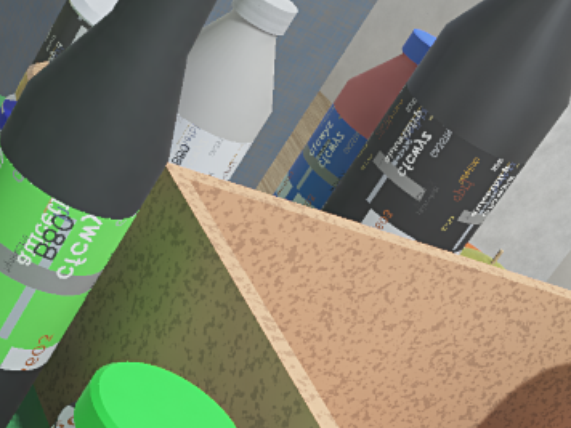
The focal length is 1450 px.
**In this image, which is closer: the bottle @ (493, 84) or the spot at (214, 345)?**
The spot at (214, 345)

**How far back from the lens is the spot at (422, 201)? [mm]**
761 mm

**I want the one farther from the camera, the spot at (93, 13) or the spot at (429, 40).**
The spot at (429, 40)

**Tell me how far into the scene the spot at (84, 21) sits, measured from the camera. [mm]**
651 mm

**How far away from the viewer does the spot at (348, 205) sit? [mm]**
781 mm

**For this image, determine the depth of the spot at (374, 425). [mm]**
728 mm

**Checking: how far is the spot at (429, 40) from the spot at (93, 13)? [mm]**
276 mm

